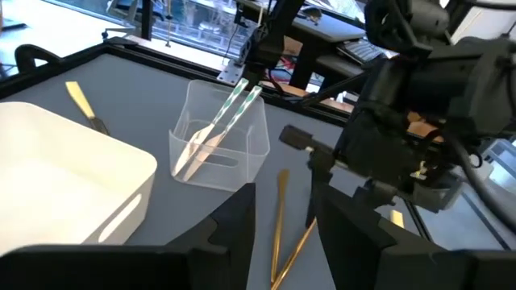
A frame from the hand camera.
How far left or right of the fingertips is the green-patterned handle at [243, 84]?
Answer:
44 mm to the left
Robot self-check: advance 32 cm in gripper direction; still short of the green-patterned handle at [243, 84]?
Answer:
Yes
